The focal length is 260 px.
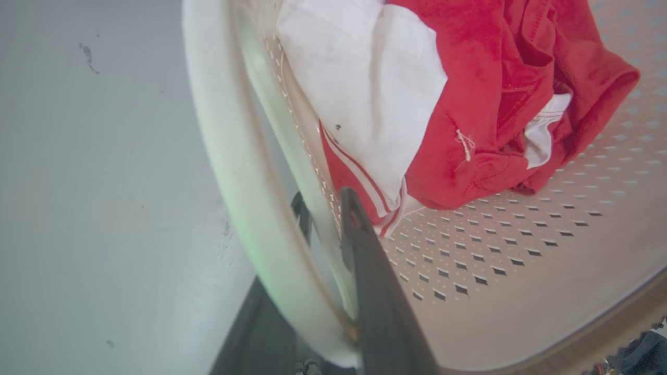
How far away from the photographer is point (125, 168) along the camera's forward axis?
33.7cm

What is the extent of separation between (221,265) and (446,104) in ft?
1.179

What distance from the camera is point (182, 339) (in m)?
0.378

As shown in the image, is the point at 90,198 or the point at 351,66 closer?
the point at 351,66

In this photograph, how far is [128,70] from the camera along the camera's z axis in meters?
0.324

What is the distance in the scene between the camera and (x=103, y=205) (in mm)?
337

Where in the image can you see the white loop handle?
(229, 183)

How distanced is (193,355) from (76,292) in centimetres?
19.3

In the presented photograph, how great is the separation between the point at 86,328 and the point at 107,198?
8.20 inches

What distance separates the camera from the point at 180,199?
1.143ft

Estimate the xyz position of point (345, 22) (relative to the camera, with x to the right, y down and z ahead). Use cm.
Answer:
(0.9, -11.4, 18.1)

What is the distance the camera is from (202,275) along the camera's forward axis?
0.371 metres

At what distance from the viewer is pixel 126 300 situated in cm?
36.1

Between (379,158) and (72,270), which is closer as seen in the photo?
(379,158)

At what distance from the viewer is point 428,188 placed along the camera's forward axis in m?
0.217

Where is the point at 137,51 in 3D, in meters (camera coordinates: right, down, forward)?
(-0.256, -0.171, 0.323)

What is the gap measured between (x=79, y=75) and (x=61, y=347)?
40.1 centimetres
